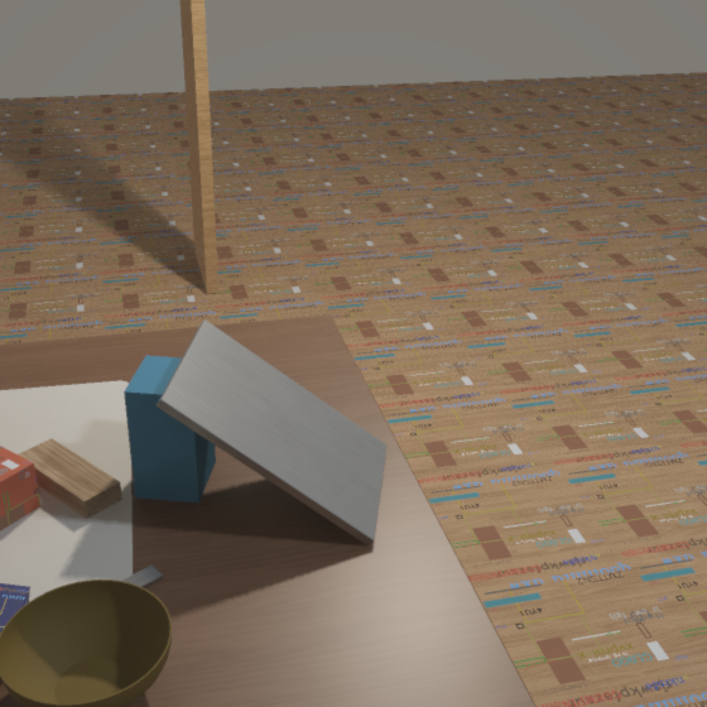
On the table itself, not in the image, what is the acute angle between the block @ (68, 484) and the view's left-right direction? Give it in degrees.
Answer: 41
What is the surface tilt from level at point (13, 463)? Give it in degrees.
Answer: 0
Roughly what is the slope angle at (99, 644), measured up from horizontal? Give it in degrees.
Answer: 36
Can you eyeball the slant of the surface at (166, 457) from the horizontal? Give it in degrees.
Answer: 90
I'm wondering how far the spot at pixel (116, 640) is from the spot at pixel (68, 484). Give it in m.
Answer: 0.210
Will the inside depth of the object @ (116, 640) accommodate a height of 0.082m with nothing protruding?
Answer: No
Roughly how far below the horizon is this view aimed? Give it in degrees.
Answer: 28
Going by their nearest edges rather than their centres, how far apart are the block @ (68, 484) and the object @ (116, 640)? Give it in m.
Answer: 0.149
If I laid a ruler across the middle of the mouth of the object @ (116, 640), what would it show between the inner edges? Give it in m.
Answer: 0.123
